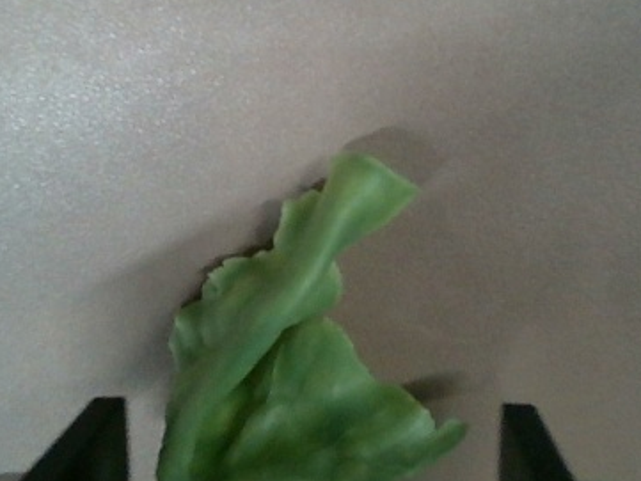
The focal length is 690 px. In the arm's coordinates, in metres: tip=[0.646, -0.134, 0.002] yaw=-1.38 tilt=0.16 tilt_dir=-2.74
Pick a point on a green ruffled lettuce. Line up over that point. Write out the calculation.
Green ruffled lettuce: pixel (276, 430)
Going straight down, the gripper lands at: (313, 441)
Offset right in the image ≈ -0.007 m
Offset up in the image ≈ 0.017 m
Image right, in the arm's axes = (cos(yaw), sin(yaw)) = (cos(-1.38), sin(-1.38)) = (0.190, -0.982)
Image up, in the arm's axes = (-sin(yaw), cos(yaw)) = (0.982, 0.190)
Move = offset right * image right + offset up * image up = -0.007 * (0.190, -0.982) + 0.017 * (0.982, 0.190) = (0.015, 0.010) m
New position = tip + move = (0.646, -0.134) + (0.015, 0.010) = (0.661, -0.124) m
Length of the move = sqrt(0.015^2 + 0.010^2) = 0.018 m
Already lined up (within 0.02 m)? 0.018 < 0.02, so yes
